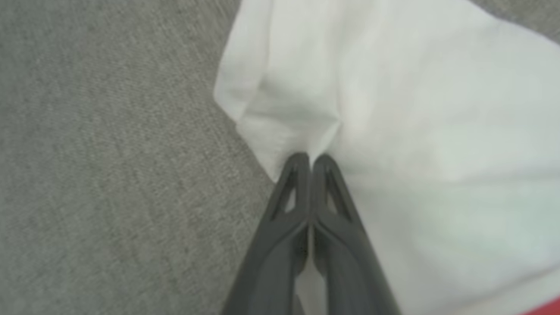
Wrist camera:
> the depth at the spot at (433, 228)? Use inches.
3
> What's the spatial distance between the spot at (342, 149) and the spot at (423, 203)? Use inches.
1
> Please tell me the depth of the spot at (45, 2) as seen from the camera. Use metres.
0.12
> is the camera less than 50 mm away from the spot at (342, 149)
No.
